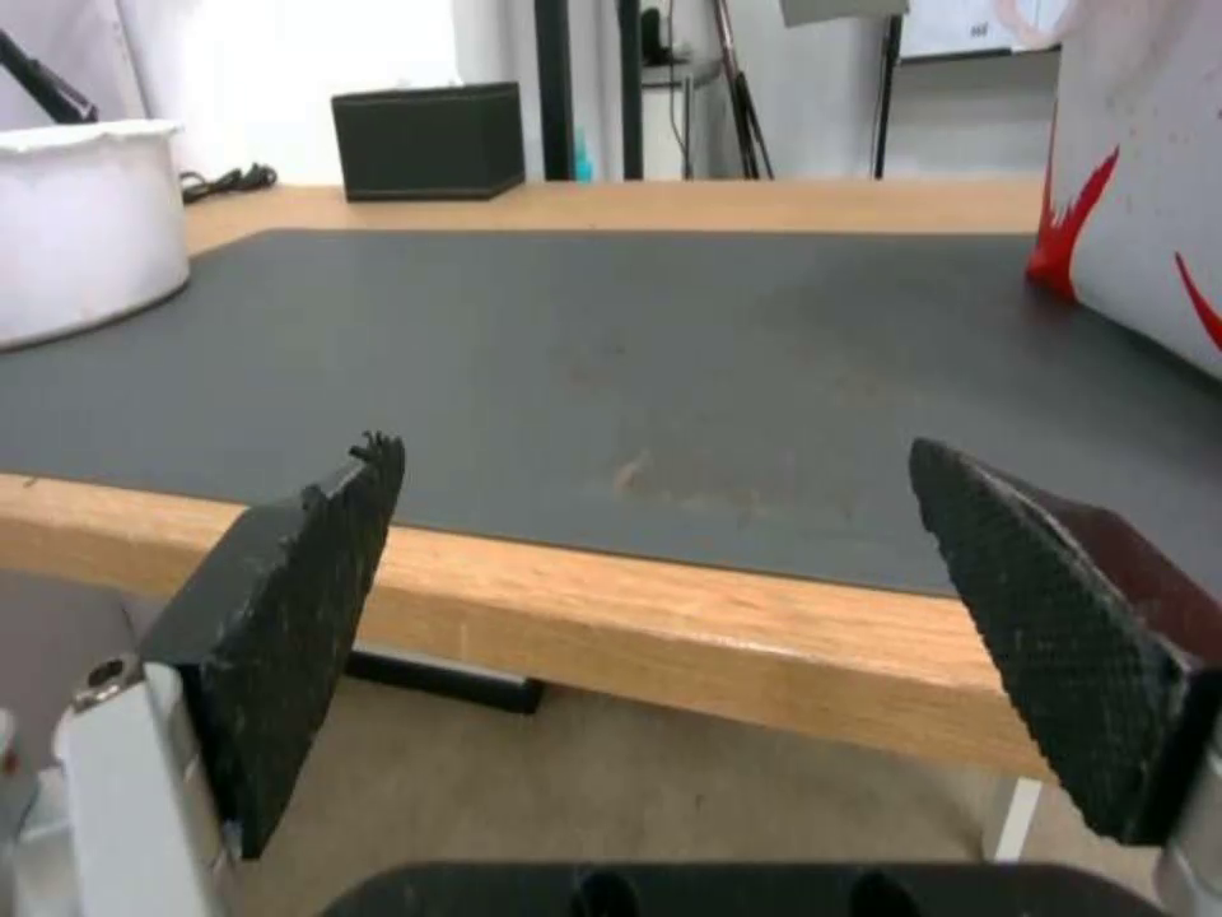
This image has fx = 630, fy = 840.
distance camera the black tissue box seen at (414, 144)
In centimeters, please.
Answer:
74.1 cm.
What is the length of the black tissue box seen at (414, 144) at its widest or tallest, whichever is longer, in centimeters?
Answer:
22.3 cm.
